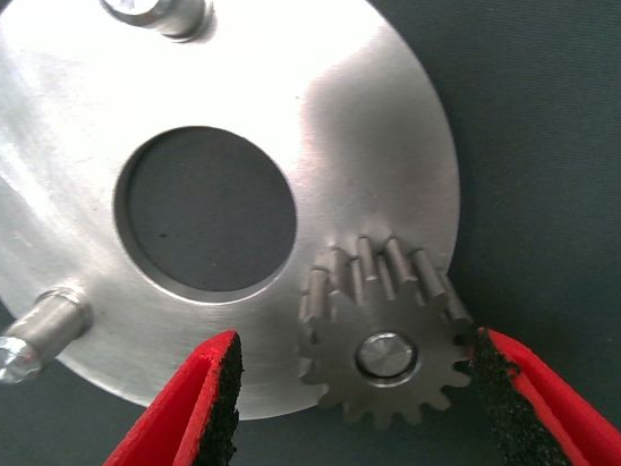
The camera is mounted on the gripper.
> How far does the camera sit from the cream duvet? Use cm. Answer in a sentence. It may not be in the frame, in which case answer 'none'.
none
> For this image, is the planetary gear less than 17cm away from the camera? Write 1 for yes and 0 for no. It may not be in the frame, in which case answer 'none'.
1
> What's the camera depth reading for the surface at (593, 296)? Use cm. Tell me briefly.
12.9cm, roughly.
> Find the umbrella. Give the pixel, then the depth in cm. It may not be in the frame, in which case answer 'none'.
none
